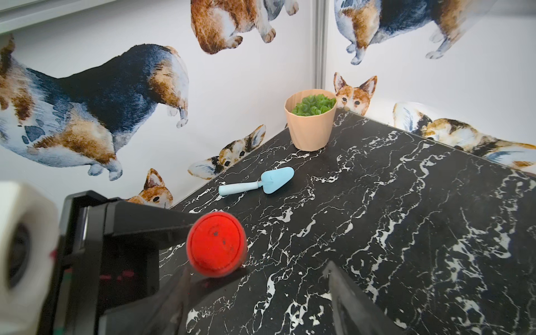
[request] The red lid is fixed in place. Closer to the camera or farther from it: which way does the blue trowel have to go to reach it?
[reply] Closer
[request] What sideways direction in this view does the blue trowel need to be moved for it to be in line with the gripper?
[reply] Left
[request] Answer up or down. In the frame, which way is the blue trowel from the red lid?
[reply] Up
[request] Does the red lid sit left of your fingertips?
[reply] Yes
